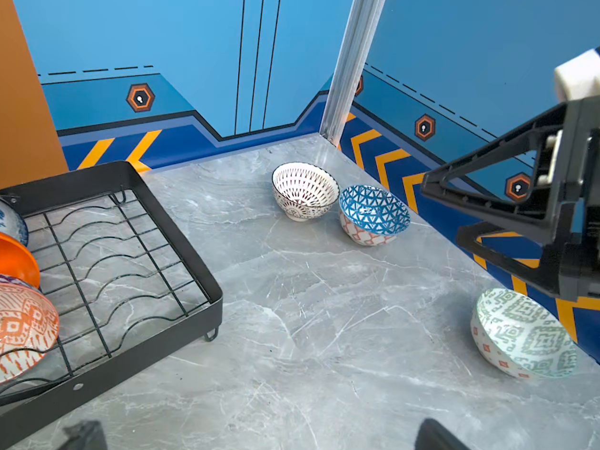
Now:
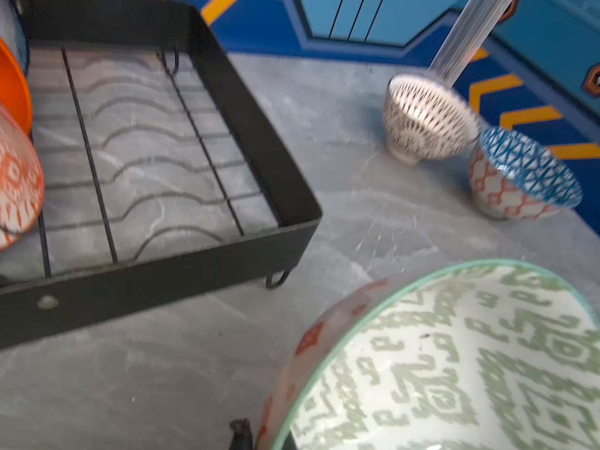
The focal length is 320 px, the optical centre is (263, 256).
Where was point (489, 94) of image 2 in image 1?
[364, 143]
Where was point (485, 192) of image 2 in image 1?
[350, 233]
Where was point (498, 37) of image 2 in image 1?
[358, 104]
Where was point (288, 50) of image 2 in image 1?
[206, 152]
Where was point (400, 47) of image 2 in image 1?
[292, 124]
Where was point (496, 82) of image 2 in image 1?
[366, 135]
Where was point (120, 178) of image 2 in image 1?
[101, 295]
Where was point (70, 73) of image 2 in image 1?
[53, 230]
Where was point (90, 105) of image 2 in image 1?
[72, 249]
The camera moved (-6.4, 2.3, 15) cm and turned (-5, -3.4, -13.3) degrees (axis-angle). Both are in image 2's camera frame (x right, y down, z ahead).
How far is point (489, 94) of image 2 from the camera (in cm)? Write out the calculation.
Same point in image 1: (364, 143)
Lens distortion: small, but non-square pixels can throw off triangulation
Estimated depth ~ 57.2 cm
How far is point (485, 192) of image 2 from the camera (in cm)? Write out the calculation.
Same point in image 1: (350, 233)
Lens distortion: small
With the camera's turn undone = (350, 233) rotated by (5, 3.4, 13.3) degrees = (378, 228)
Shift in x = 378 - 485 = -107 px
Pixels from centre = 378 - 263 = 115 px
Depth = (focal length * move right - pixels from centre * move ahead) / shift = (320 * (-6.4) - 115 * 15) / (-107) = (-2048 - 1725) / (-107) = -3773 / (-107) = 35.3 cm
